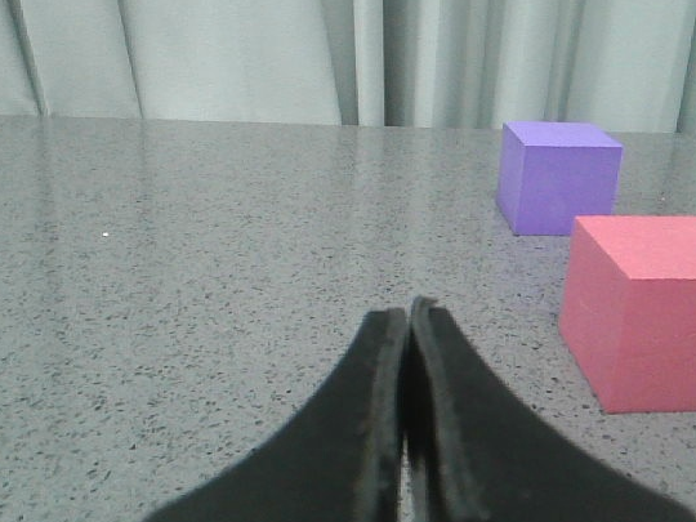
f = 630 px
**Which one is farther, camera-wise: the purple cube at <561, 175> or the pink-red cube at <670, 309>? Return JSON.**
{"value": "purple cube"}

**How much jaw opening does the purple cube at <561, 175> require, in centimeters? Roughly is fine. Return JSON.**
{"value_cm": 8}

**How far does the curtain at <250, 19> lie from the point of view of this shot, in centimeters? Roughly is fine. Return JSON.**
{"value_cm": 61}

**Quick check: how far is the pink-red cube at <670, 309> from the curtain, in centimeters? Roughly is fine. Return JSON.**
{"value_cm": 50}

